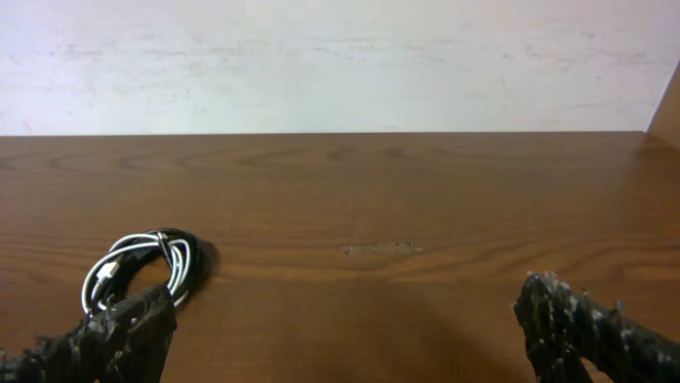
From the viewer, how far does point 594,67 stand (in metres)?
0.556

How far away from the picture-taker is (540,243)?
0.363 metres

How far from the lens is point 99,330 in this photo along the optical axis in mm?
68

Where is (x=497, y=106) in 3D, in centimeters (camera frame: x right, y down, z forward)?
(27.7, -14.3, 59.1)

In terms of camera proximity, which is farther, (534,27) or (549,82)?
(549,82)

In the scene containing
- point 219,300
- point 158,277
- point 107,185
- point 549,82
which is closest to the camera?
point 219,300

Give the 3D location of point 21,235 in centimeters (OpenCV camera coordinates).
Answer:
(-35.1, 5.1, 38.1)

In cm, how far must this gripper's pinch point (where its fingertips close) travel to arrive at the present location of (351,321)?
20.4

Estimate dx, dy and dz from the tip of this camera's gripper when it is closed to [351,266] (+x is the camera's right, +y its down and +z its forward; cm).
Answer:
(1.4, 4.0, 24.4)

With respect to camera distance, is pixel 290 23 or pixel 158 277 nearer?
pixel 158 277

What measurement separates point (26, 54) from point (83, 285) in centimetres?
48.3

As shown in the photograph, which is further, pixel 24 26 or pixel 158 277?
pixel 24 26

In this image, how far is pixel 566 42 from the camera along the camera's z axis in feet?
1.758

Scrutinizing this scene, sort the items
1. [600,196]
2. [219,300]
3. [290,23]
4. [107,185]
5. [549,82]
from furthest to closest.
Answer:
[549,82], [290,23], [107,185], [600,196], [219,300]

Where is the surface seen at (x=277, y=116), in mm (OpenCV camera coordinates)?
(-102, -128, 600)

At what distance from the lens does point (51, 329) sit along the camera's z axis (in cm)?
28.0

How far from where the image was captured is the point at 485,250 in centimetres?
35.5

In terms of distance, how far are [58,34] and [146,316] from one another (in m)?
0.652

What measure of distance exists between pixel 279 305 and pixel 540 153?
47.0 centimetres

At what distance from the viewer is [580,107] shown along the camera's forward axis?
591 millimetres

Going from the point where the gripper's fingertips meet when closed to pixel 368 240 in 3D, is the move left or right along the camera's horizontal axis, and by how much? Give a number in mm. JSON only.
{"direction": "right", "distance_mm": 34}

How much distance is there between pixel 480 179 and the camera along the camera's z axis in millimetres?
476

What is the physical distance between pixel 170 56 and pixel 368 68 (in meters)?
0.317

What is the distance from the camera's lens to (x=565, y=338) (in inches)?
2.99

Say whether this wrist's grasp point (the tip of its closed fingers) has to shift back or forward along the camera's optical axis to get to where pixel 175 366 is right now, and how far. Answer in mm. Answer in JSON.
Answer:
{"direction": "forward", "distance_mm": 158}

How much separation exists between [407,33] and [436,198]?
269mm
